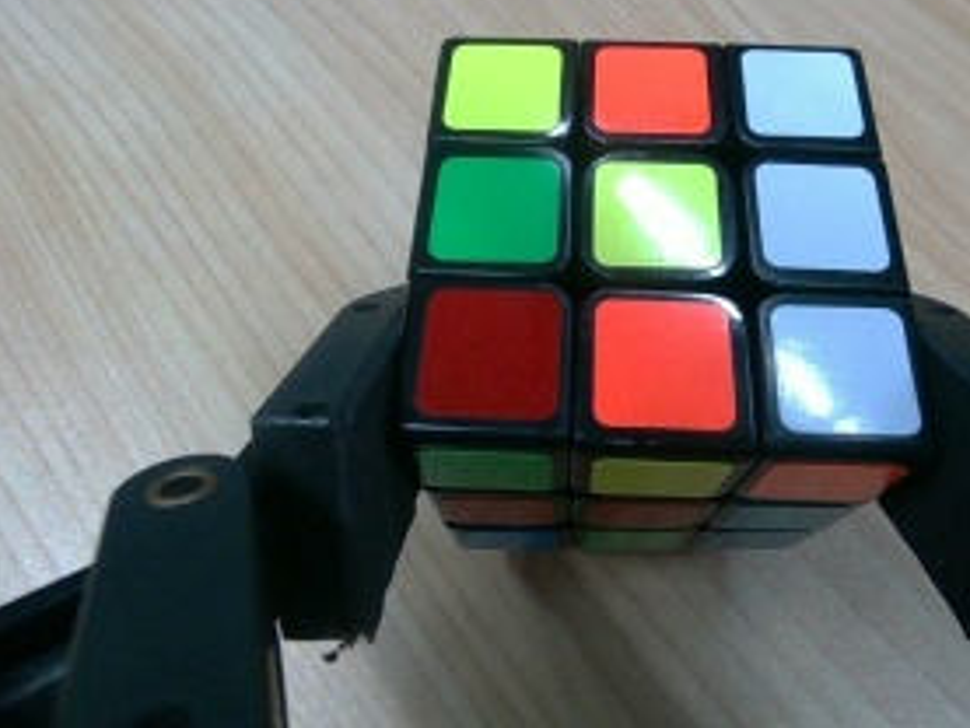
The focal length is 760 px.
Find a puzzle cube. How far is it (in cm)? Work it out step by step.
Position in the image: (660, 204)
Edge pixels: (411, 295), (905, 295)
Span in pixels = 905 - 411 = 494 px
Physical span: about 4.8 cm
Depth = focal length * physical span / span in pixels = 760 * 4.8 / 494 = 7.4 cm
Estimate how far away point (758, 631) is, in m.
0.137
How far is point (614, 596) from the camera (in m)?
0.138
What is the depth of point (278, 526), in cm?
6.3
